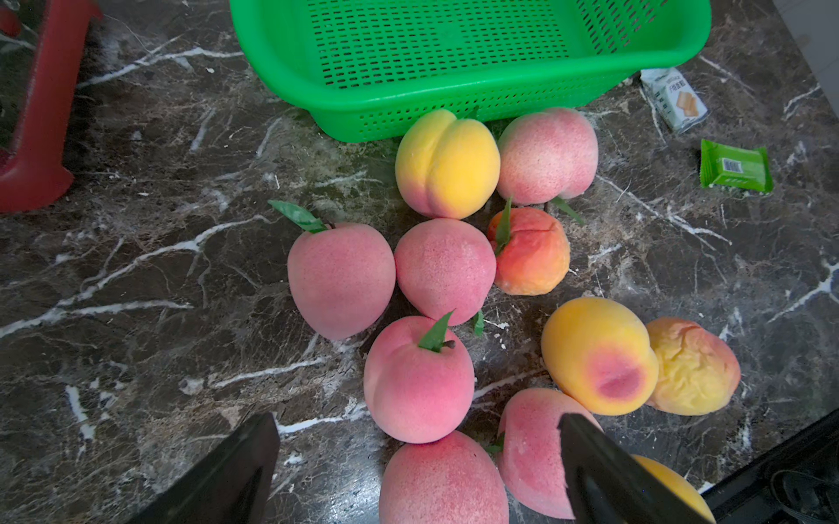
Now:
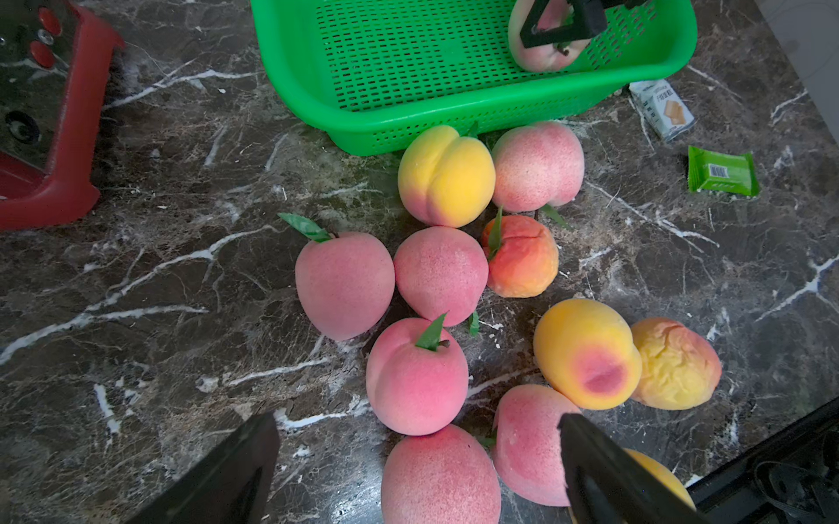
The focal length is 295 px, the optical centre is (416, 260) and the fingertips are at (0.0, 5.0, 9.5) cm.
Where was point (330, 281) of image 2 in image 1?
[325, 275]
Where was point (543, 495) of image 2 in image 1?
[554, 508]
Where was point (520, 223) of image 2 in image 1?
[530, 215]
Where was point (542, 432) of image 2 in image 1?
[554, 441]
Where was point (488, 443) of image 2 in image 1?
[494, 450]
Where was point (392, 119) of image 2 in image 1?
[379, 98]
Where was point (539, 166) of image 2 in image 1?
[551, 155]
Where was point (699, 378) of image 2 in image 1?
[719, 382]
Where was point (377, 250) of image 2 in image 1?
[376, 243]
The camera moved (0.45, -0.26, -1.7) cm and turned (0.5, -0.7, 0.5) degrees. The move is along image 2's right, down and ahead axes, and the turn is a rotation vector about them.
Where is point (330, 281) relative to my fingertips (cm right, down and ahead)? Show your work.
Same point in image 1: (325, 275)
Lens distortion: small
With the camera's turn undone = (325, 275) rotated by (-0.5, 0.7, -0.5) degrees = (329, 278)
Shift in y = 278 − 281 = -3 px, too small to triangulate
Depth by eye ≈ 20.0 cm
Right of the camera = (x − centre x) × depth ÷ focal length = (330 − 416) × 20.0 ÷ 295 = -5.8 cm
Down from the camera = (y − centre y) × depth ÷ focal length = (281 − 260) × 20.0 ÷ 295 = 1.4 cm
Offset = (right, down, depth) − fingertips = (-5.8, 1.4, 20.0) − (0.0, 5.0, 9.5) = (-5.8, -3.6, 10.5) cm
Would the fingertips close on that exact spot? no
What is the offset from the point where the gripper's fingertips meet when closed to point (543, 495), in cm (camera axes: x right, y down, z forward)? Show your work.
Same point in image 1: (554, 508)
Lens distortion: small
With the camera's turn undone = (554, 508) rotated by (-0.5, 0.7, -0.5) degrees = (562, 513)
Shift in x = 562 − 543 = 19 px
Pixels from centre = 562 − 416 = 146 px
Depth = (focal length × move right − pixels from centre × move ahead) ÷ shift = (295 × 0.45 − 146 × (-1.7)) ÷ 19 = (132.75 − (-248.2)) ÷ 19 = 380.95 ÷ 19 = 20.1 cm
Right of the camera ≈ 8.7 cm
Down from the camera ≈ 15.0 cm
Offset = (right, down, depth) − fingertips = (8.7, 15.0, 20.1) − (0.0, 5.0, 9.5) = (8.7, 10.0, 10.6) cm
Would the fingertips close on that exact spot? no
